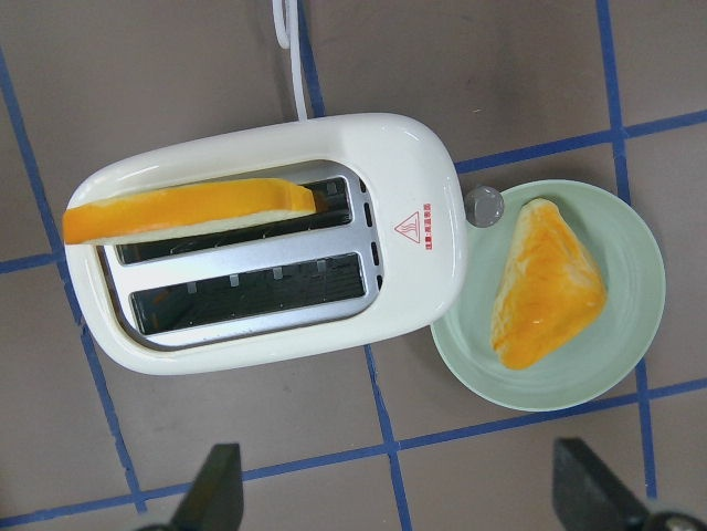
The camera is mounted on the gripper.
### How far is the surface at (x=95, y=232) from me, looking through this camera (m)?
The camera is 0.207 m from the surface at (x=95, y=232).

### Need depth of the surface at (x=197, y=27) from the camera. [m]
Looks like 0.407 m.

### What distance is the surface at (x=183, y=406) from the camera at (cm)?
It's roughly 47.3 cm from the lens.

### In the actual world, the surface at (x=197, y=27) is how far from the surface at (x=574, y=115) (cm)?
Straight line: 31.4 cm.

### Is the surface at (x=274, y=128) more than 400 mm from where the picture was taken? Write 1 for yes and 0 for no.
0

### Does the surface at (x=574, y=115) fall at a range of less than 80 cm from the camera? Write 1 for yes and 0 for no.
1

